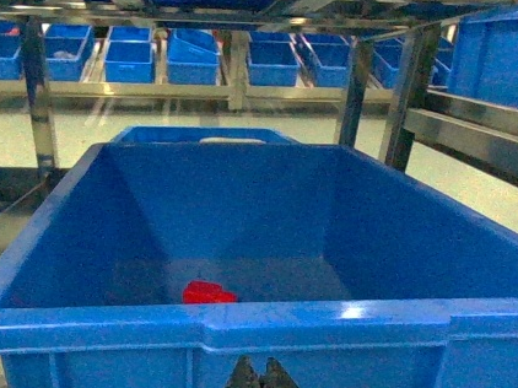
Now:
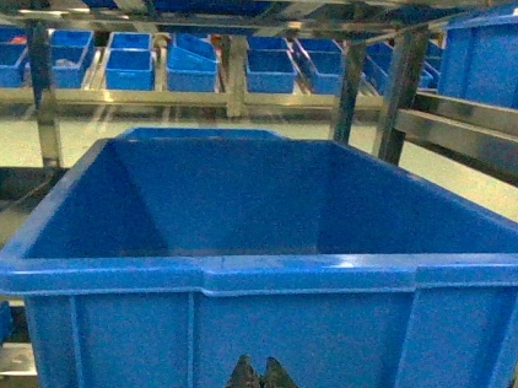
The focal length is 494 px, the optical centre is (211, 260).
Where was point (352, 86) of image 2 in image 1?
[360, 84]
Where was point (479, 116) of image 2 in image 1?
[494, 117]
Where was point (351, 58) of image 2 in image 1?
[359, 55]
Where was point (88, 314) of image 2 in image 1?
[73, 373]
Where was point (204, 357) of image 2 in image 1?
out of view
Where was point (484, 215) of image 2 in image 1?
[516, 243]
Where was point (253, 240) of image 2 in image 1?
[256, 249]
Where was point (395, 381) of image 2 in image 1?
out of view
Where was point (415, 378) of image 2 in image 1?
out of view
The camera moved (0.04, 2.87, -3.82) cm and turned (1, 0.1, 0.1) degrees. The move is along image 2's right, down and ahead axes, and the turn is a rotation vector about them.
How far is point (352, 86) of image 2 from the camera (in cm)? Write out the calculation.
Match in image 1: (360, 84)
Lens distortion: small
Without the rotation = (360, 84) rotated by (-1, -0.1, -0.1) degrees = (358, 93)
Shift in y = 93 − 86 = 7 px, too small to triangulate
Estimated depth ≈ 106.1 cm
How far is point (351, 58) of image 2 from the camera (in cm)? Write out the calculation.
Match in image 1: (359, 55)
Lens distortion: small
Without the rotation = (359, 55) rotated by (-1, -0.1, -0.1) degrees = (357, 65)
Shift in y = 65 − 58 = 7 px, too small to triangulate
Estimated depth ≈ 103.6 cm
